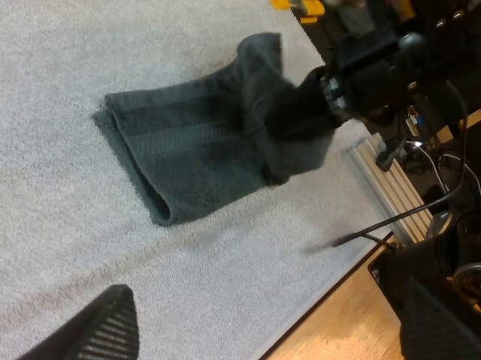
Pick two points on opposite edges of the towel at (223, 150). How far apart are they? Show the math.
True size ≈ 14.2 cm
Edges: (194, 81), (243, 196)
Size in pixels = √((243 − 194)² + (196 − 81)²) = 125 px
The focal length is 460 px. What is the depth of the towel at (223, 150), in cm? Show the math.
Distance from the camera = focal length × true size / size in pixels = 460 × 14.2 / 125 = 52.3 cm
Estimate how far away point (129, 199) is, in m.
0.422
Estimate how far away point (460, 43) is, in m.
0.340
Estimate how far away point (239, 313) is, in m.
0.438
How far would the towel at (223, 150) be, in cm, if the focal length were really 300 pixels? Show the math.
Distance from the camera = focal length × true size / size in pixels = 300 × 14.2 / 125 = 34.1 cm
